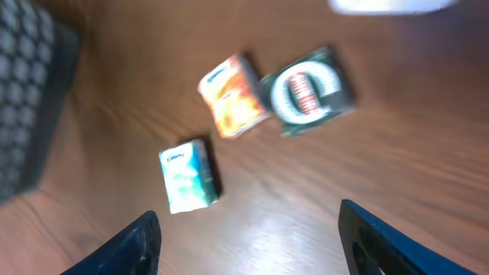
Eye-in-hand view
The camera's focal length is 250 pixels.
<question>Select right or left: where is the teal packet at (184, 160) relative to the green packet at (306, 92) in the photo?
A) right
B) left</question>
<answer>B</answer>
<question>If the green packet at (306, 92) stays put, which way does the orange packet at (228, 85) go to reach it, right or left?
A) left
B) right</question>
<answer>B</answer>
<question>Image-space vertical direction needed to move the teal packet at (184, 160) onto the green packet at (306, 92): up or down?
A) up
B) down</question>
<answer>A</answer>
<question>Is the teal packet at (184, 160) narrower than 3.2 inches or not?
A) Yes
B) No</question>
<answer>A</answer>
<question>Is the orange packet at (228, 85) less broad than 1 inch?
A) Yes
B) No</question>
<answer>B</answer>
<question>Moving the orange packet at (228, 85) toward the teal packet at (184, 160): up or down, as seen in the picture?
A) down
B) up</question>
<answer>A</answer>
